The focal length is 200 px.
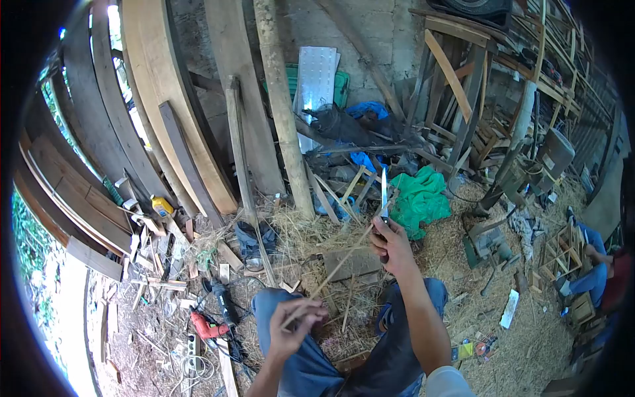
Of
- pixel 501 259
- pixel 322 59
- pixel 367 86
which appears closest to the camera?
pixel 501 259

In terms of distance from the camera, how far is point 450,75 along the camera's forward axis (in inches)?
26.36

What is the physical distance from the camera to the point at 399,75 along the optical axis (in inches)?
44.54

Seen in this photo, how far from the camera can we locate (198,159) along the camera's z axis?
828 mm

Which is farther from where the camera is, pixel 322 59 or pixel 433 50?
pixel 322 59

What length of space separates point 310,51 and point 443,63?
29.37 inches

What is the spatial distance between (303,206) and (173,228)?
88.9 centimetres

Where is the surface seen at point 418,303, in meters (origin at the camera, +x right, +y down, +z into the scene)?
(0.176, 0.189, 0.324)

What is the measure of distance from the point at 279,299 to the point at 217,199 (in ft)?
2.58

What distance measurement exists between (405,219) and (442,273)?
1.091ft

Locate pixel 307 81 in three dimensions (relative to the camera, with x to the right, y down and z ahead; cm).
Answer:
(-10.7, -71.4, 103.6)

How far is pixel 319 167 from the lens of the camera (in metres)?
1.20

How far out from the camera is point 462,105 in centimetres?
71.3

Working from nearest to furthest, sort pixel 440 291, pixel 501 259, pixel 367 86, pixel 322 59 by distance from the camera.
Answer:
pixel 440 291 < pixel 501 259 < pixel 322 59 < pixel 367 86

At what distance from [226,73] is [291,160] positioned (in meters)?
0.51

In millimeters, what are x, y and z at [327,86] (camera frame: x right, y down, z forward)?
(14, -692, 1054)

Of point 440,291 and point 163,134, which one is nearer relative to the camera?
point 440,291

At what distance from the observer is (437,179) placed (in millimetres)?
845

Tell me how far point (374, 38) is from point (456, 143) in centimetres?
80.8

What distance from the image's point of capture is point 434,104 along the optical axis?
1.13m

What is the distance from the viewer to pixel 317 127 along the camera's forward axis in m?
1.04

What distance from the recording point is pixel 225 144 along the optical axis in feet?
4.20
